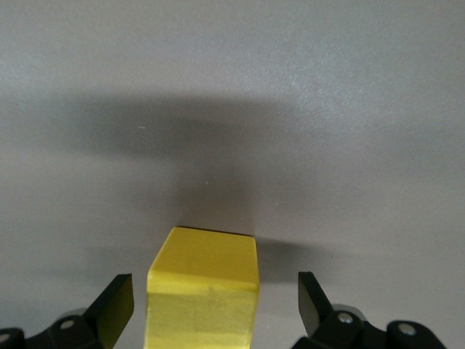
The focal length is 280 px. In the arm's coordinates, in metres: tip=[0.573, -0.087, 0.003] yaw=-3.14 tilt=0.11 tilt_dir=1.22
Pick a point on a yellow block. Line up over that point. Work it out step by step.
Yellow block: pixel (202, 279)
Where the gripper would land: (215, 278)
Offset right in the image ≈ -0.002 m
Offset up in the image ≈ 0.024 m
Image right, in the arm's axes = (cos(yaw), sin(yaw)) = (cos(-3.14), sin(-3.14)) = (-1.000, -0.002)
Image up, in the arm's axes = (-sin(yaw), cos(yaw)) = (0.002, -1.000)
Move = offset right × image right + offset up × image up = -0.002 × (-1.000, -0.002) + 0.024 × (0.002, -1.000) = (0.002, -0.024) m
Goal = tip + move = (0.573, -0.087) + (0.002, -0.024) = (0.575, -0.111) m
Distance to move = √(0.002² + (-0.024)²) = 0.024 m
Lined up before the move (within 0.02 m)? 0.024 ≥ 0.02, so no
